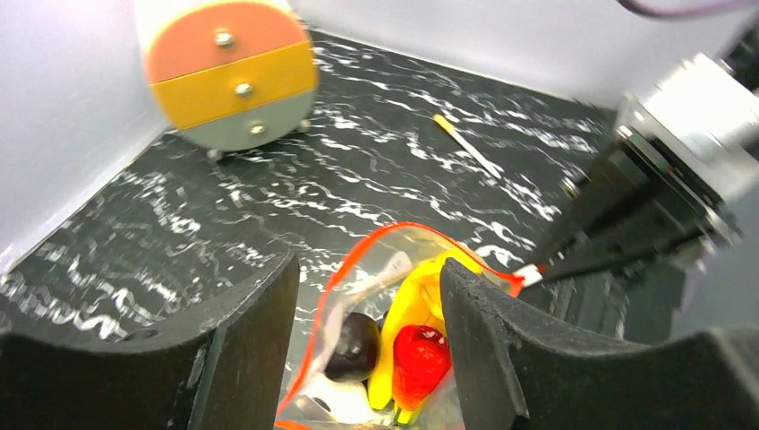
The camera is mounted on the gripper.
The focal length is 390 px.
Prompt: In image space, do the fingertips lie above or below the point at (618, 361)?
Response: The fingertips appear above the point at (618, 361) in the image.

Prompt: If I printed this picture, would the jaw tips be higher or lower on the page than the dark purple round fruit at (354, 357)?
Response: In the picture, the jaw tips appear higher than the dark purple round fruit at (354, 357).

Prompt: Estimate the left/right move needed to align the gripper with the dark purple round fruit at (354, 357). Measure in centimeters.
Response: Approximately 1.5 centimeters to the left.

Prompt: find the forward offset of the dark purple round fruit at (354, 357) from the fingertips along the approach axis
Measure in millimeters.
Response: 48 millimeters more.

